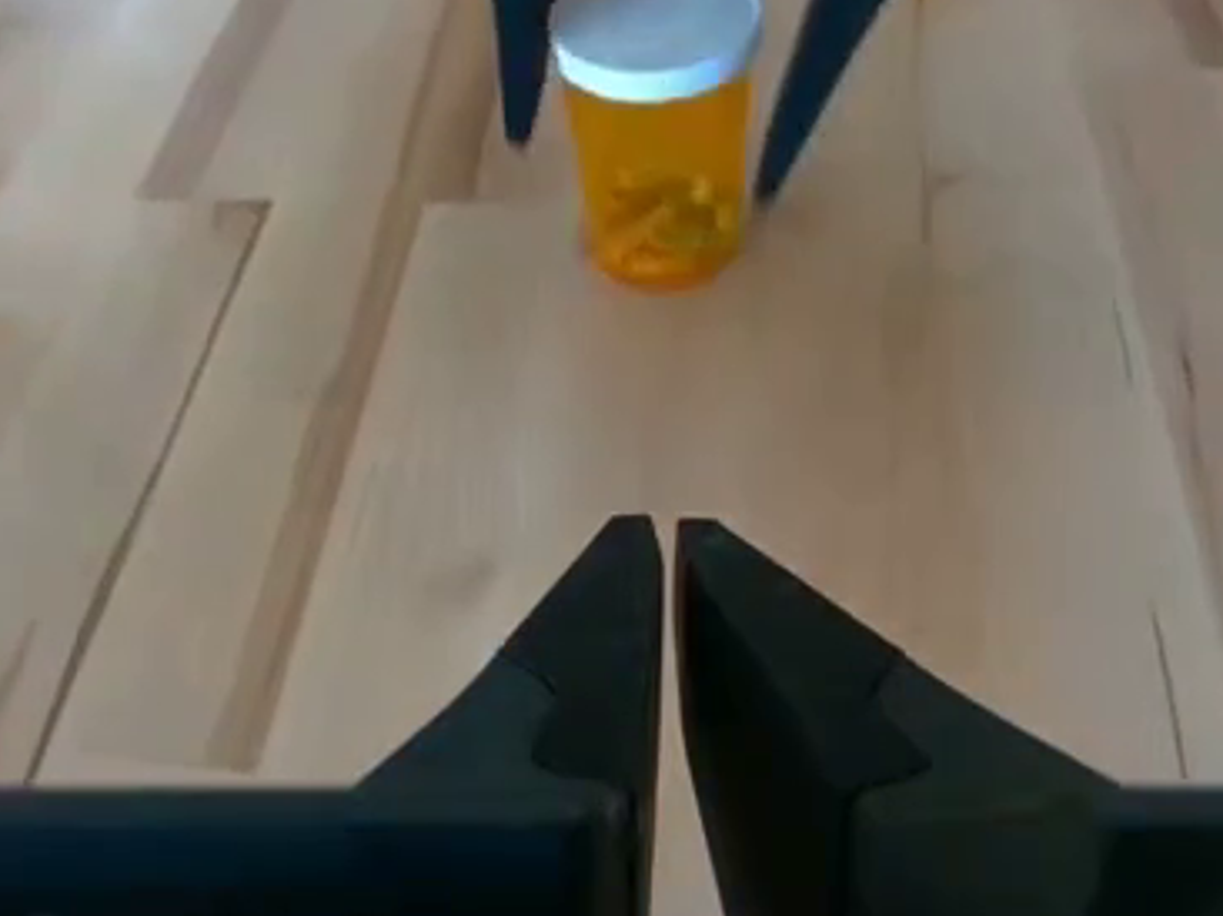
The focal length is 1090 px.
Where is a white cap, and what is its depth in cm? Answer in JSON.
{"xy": [659, 18], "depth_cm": 22.5}
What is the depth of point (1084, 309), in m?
0.250
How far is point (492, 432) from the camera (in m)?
0.245
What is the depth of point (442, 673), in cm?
21.0
